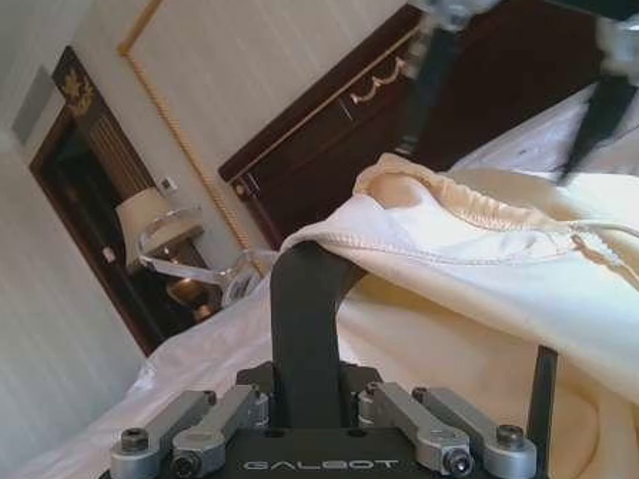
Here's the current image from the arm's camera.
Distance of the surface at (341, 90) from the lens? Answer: 209 centimeters
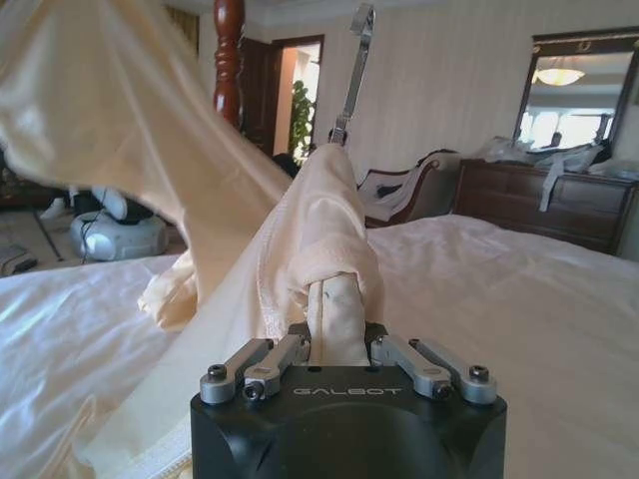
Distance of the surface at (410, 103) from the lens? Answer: 396 centimeters
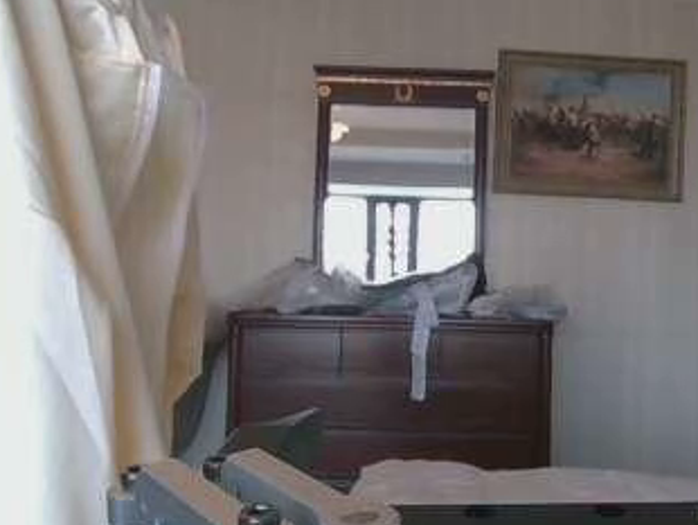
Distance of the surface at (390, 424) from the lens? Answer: 324 centimeters
